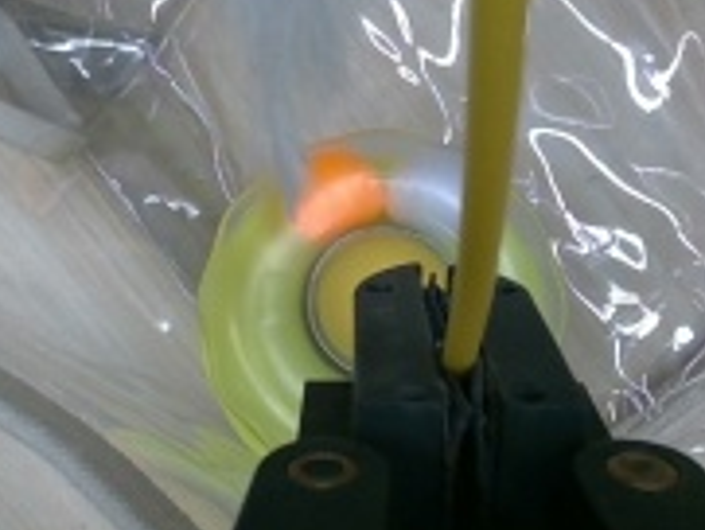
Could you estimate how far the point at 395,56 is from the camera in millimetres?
271

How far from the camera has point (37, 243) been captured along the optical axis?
0.870 feet

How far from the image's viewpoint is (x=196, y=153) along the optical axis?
267mm

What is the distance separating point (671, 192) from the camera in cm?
28.0

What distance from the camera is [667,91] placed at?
10.97 inches

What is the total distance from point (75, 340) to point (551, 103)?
17.0 centimetres

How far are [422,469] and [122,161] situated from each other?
0.673 ft

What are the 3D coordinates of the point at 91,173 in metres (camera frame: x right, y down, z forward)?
(-0.081, -0.028, 0.265)

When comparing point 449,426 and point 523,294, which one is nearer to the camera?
point 449,426

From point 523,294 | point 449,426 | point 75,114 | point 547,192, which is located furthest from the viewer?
point 547,192

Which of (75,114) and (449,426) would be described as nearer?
(449,426)

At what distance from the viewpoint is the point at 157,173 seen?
0.872 feet

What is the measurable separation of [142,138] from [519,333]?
196 millimetres

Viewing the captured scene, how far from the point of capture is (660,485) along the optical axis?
0.229ft

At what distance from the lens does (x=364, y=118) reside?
0.270 m

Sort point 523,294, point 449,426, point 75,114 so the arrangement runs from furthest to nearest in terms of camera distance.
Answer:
point 75,114 > point 523,294 > point 449,426

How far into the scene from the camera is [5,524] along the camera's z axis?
0.267 metres

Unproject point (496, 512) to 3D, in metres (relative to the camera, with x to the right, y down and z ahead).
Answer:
(0.014, 0.024, 0.080)

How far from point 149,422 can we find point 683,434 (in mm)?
177

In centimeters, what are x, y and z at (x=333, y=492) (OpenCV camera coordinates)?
(-0.2, 1.9, 7.1)

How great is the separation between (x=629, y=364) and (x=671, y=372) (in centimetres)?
1.5

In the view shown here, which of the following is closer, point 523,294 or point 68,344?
point 523,294
